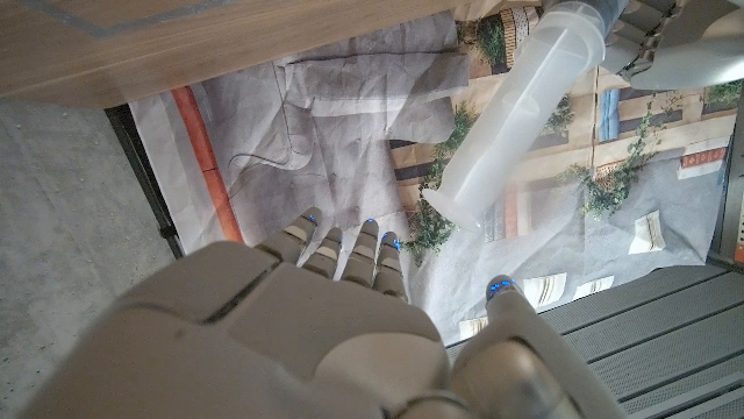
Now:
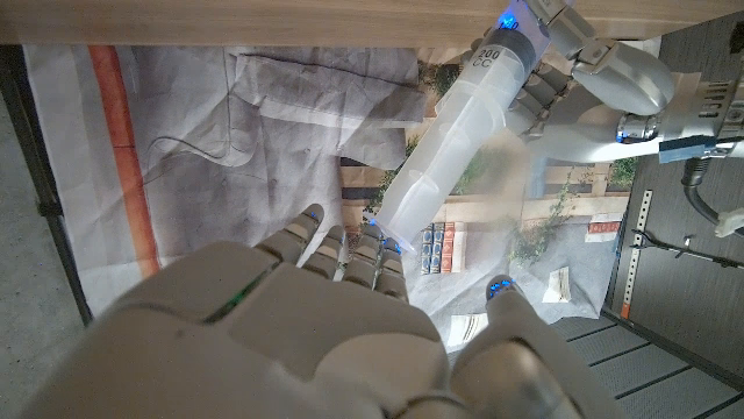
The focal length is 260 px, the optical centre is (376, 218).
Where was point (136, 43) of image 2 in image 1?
[206, 78]
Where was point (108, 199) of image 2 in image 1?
[206, 216]
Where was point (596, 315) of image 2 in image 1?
[702, 262]
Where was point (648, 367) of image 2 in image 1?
out of view
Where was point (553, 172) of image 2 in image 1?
[629, 106]
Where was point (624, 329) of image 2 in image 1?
[740, 276]
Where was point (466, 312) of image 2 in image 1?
[539, 275]
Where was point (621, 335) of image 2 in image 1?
[737, 283]
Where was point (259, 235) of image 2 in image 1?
[328, 227]
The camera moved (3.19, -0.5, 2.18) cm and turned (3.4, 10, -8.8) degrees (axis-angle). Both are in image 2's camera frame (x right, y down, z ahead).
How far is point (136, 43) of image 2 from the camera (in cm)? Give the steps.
Match in image 1: (206, 78)
Lens distortion: small, but non-square pixels can throw off triangulation
Depth ≈ 48.0 cm
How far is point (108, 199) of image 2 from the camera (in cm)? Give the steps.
Match in image 1: (206, 216)
Lens distortion: small
With the camera's turn undone = (206, 216) rotated by (-3.4, -10, 8.8) degrees = (134, 199)
Parallax in x = 134 - 108 = 26 px
Pixels from centre = 134 - 376 = -242 px
Depth = (focal length * move right - pixels from centre * move ahead) / parallax = (260 * 3.19 - (-242) * 2.18) / 26 = (829.4 - (-527.56)) / 26 = 1356.96 / 26 = 52.2 cm
